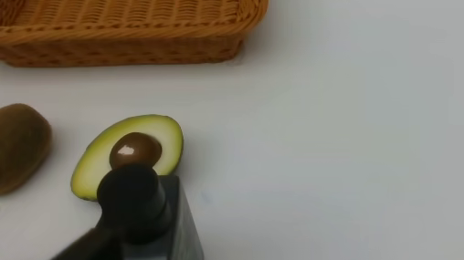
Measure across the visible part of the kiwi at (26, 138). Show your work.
Physical size ≈ 6.5 cm
Edge pixels: (26, 105), (26, 182)
Size in pixels = 182 − 105 = 77 px
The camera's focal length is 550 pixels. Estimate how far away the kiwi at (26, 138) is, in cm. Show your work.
Depth = focal length × physical size / size in pixels = 550 × 6.5 / 77 = 46.4 cm
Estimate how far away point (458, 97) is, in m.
0.51
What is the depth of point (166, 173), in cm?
43.2
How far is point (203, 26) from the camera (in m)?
0.49
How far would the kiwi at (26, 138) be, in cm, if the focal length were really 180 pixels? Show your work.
Depth = focal length × physical size / size in pixels = 180 × 6.5 / 77 = 15.2 cm
